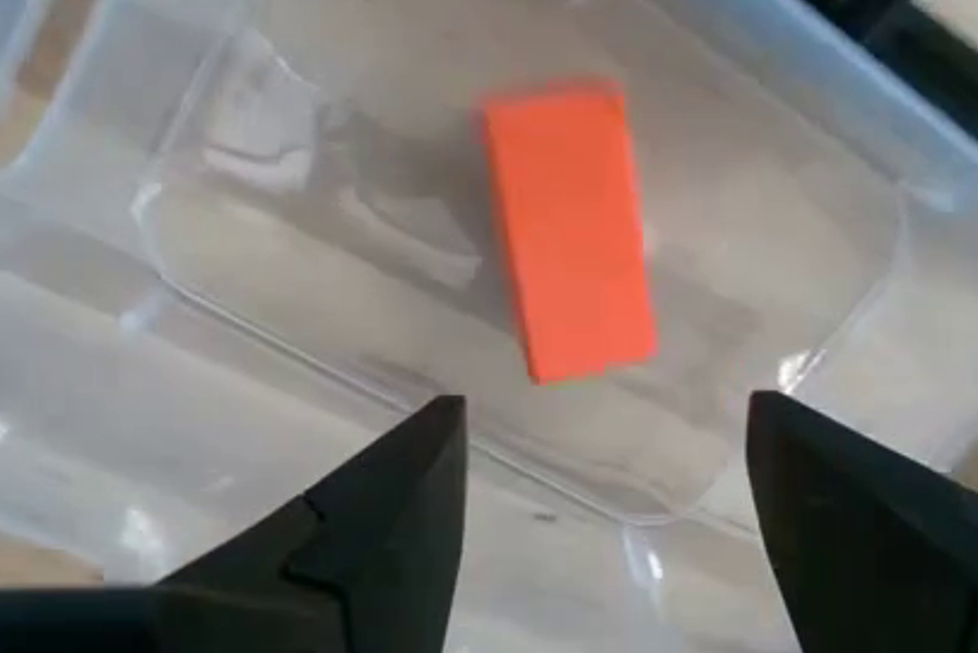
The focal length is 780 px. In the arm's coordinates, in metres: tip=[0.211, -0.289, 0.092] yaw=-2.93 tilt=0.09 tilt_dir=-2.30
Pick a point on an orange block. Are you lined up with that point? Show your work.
Orange block: pixel (557, 131)
Going straight down, the gripper lands at: (575, 297)
Gap right in the image ≈ -0.004 m
Gap up in the image ≈ 0.035 m
Image right, in the arm's axes = (cos(yaw), sin(yaw)) = (cos(-2.93), sin(-2.93)) = (-0.978, -0.210)
Image up, in the arm's axes = (-sin(yaw), cos(yaw)) = (0.210, -0.978)
Move = gap right * image right + gap up * image up = -0.004 * (-0.978, -0.210) + 0.035 * (0.210, -0.978) = (0.011, -0.033) m
Goal = tip + move = (0.211, -0.289) + (0.011, -0.033) = (0.222, -0.322) m
Length of the move = sqrt(0.011^2 + (-0.033)^2) = 0.035 m
Lined up (within 0.02 m)? 0.035 >= 0.02, so no
